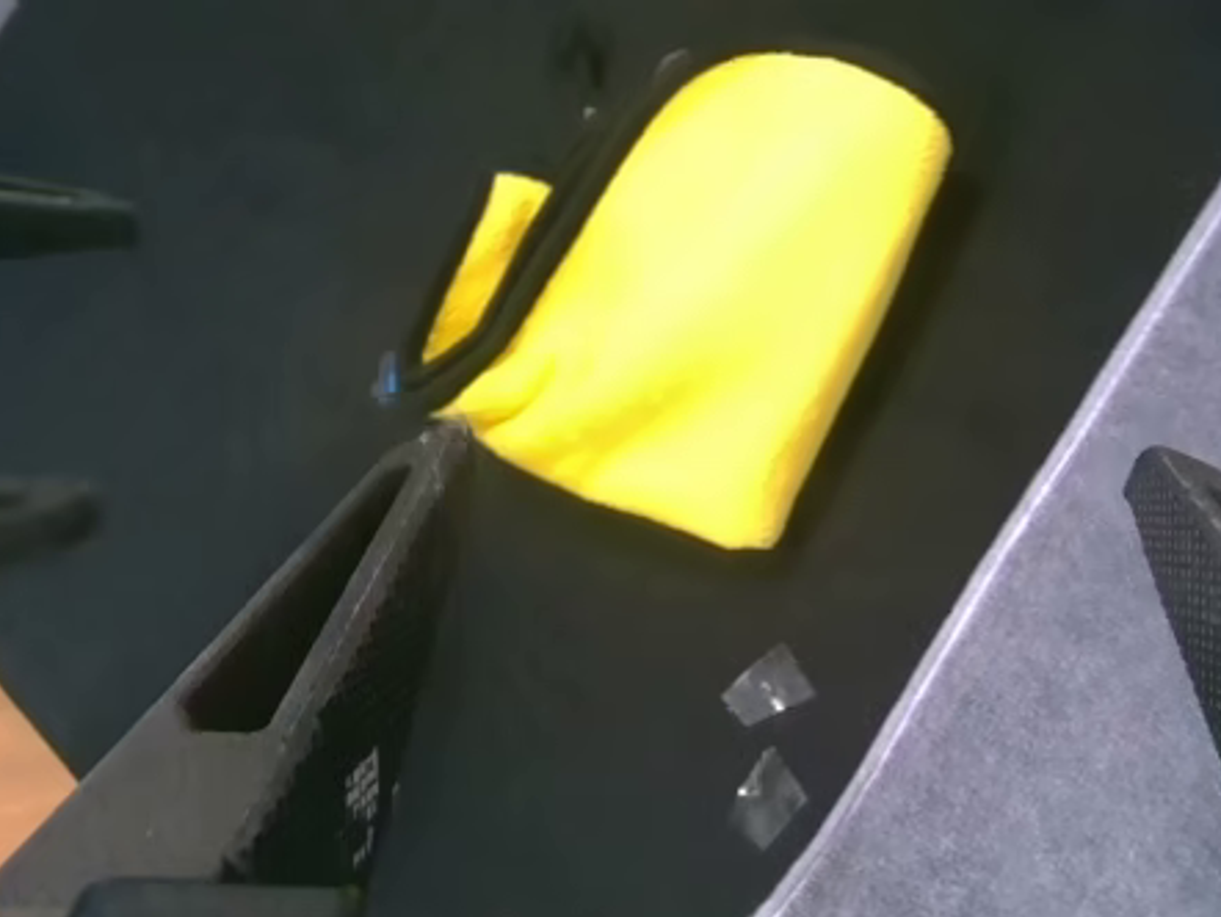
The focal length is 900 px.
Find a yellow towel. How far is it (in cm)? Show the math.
Pixel: (708, 305)
Edges: (597, 502), (818, 59)
Size in pixels = sqrt((818 - 597)**2 + (502 - 59)**2) = 495 px
True size ~ 15.7 cm
Distance = focal length * true size / size in pixels = 900 * 15.7 / 495 = 28.5 cm
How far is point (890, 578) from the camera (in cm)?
29.8
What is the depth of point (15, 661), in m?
0.408
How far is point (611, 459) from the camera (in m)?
0.288
